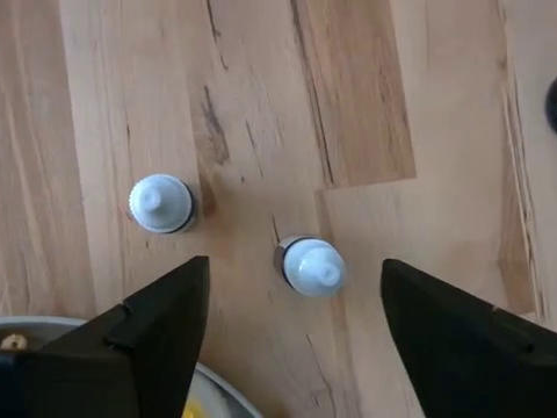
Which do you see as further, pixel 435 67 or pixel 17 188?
pixel 435 67

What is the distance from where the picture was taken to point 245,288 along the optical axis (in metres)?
0.145

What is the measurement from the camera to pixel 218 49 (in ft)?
0.486

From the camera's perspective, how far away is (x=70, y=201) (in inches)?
5.42

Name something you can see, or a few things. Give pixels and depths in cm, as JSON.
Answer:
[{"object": "white-capped food coloring bottle", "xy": [309, 266], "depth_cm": 10.6}]

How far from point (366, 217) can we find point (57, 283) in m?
0.121

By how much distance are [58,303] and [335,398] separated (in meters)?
0.112

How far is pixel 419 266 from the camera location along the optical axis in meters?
0.155

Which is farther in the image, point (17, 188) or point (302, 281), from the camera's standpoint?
point (17, 188)

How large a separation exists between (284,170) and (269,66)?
42 mm

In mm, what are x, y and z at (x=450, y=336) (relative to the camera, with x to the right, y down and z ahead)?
(35, 26, 76)

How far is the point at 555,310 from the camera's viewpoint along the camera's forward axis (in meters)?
0.161

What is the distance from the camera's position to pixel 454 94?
16.0cm

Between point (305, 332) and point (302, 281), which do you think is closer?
point (302, 281)

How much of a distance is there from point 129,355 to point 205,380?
2.71 inches

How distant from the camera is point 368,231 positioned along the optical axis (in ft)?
0.500

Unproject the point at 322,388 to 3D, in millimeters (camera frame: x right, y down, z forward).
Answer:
(17, 70, 147)

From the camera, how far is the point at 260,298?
14.5cm
